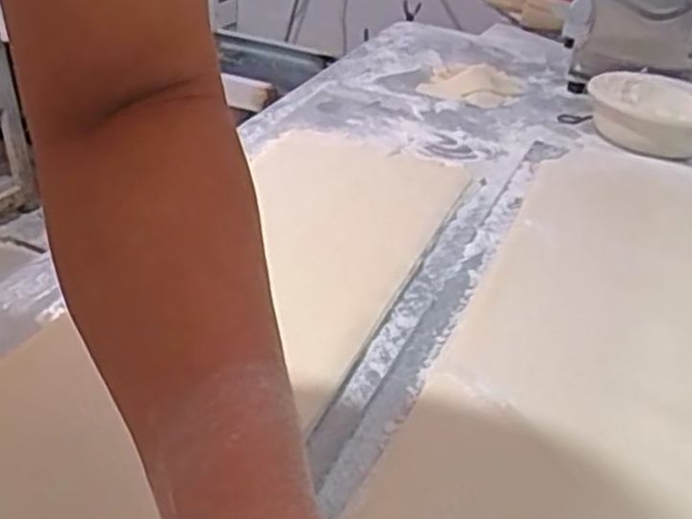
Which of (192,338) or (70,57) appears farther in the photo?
(70,57)

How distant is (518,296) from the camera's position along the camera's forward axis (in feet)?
2.135

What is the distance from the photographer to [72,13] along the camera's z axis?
0.984 feet

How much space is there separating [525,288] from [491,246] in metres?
0.062

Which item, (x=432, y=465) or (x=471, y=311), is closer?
(x=432, y=465)

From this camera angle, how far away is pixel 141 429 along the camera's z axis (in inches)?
10.94

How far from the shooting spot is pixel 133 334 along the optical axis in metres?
0.285

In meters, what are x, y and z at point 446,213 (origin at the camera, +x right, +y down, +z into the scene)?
(0.104, -0.046, 0.813)

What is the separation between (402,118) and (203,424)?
0.850 metres

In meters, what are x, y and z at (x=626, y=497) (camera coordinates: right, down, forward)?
(0.164, 0.140, 0.445)

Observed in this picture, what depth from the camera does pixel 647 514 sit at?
435 millimetres

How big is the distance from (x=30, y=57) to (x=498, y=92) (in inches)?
35.79

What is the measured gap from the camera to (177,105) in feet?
1.101

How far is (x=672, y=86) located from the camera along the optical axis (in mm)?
1135

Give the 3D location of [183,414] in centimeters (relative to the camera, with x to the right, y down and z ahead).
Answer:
(-5.4, 5.2, 25.2)

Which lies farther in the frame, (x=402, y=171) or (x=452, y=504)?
(x=402, y=171)

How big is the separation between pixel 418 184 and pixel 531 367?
34.3 cm

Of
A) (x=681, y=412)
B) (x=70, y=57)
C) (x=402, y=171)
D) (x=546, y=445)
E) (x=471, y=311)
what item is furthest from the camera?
(x=402, y=171)

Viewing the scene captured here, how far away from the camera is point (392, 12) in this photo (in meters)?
1.948

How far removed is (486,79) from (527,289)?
0.592 m

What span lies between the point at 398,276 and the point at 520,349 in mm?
144

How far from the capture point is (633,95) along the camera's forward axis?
1.098 meters

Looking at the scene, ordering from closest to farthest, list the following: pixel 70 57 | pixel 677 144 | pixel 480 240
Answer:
pixel 70 57 < pixel 480 240 < pixel 677 144
